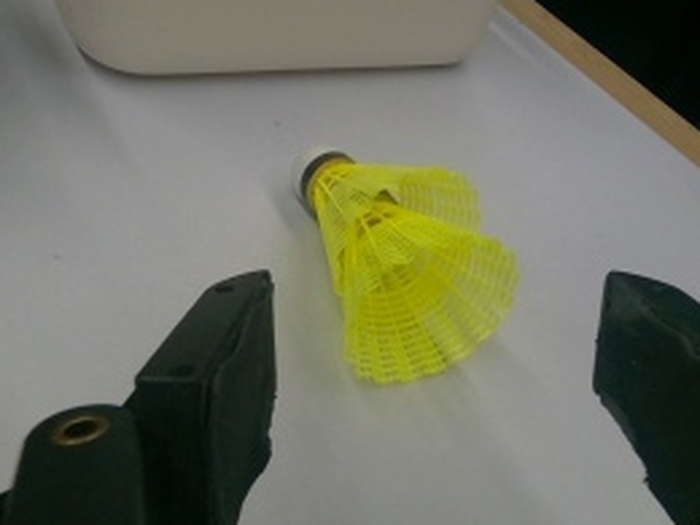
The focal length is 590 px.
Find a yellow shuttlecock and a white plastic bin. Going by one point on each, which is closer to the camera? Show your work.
Yellow shuttlecock: at (424, 275), depth: about 22.8 cm
White plastic bin: at (168, 12), depth: about 25.9 cm
Depths: 22.8 < 25.9
Answer: yellow shuttlecock
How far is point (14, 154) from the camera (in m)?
0.231
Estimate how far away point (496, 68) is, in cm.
39.9
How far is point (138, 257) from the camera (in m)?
0.216
